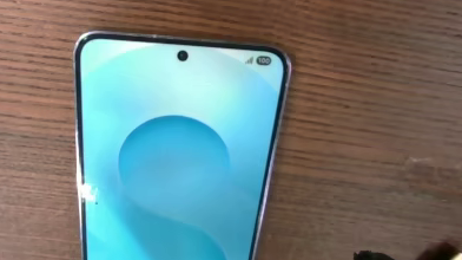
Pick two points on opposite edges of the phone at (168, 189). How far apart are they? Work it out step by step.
Actual size ≈ 7.2 cm
Edge pixels: (78, 189), (268, 189)
Size in pixels = 268 - 78 = 190 px
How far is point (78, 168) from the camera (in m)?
0.145
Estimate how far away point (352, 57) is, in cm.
13.1
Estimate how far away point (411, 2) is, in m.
0.123
